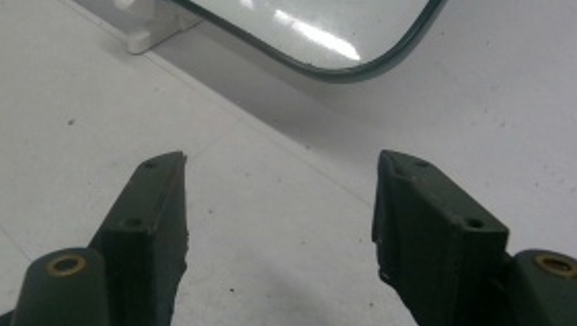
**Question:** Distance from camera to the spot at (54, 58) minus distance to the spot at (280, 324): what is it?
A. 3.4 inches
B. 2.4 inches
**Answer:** B

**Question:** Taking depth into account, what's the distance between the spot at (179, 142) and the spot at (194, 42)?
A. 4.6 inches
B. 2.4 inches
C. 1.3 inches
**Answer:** B

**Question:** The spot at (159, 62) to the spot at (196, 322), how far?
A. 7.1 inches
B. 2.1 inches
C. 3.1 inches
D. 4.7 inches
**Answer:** D

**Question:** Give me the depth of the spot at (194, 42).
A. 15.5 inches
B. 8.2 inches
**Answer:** B

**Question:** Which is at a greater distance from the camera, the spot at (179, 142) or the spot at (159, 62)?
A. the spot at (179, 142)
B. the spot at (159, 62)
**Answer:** B

